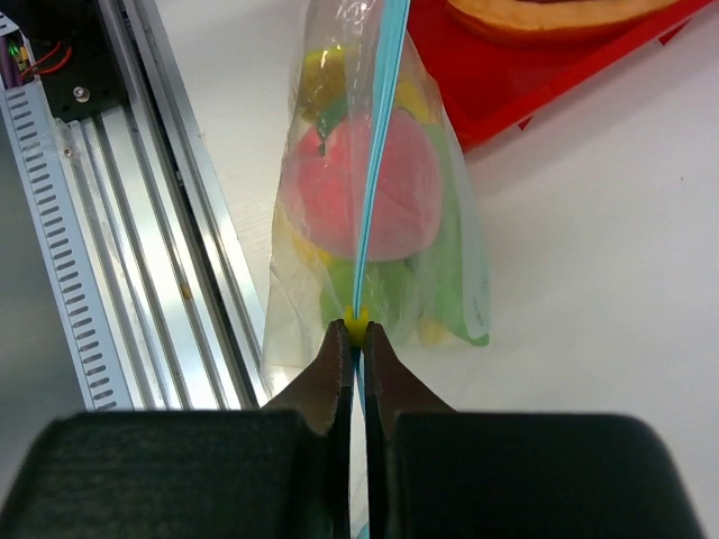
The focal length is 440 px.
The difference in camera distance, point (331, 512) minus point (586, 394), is -28.8 centimetres.
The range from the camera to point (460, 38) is 38.7 centimetres.
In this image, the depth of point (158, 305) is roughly 38.4 centimetres.
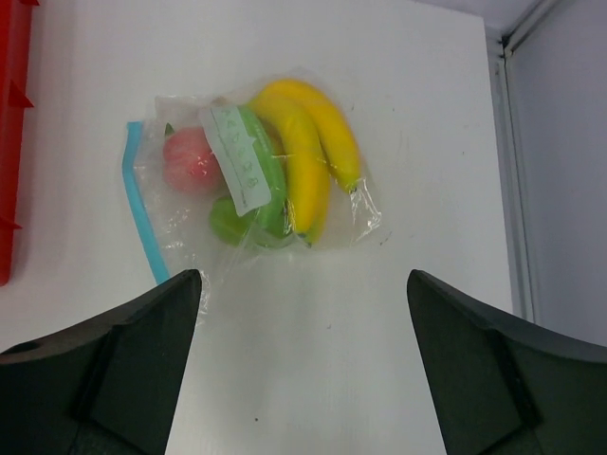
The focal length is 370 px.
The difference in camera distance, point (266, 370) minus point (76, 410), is 32.3 centimetres.
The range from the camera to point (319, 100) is 38.4 centimetres.
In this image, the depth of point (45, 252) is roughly 38.5 centimetres.
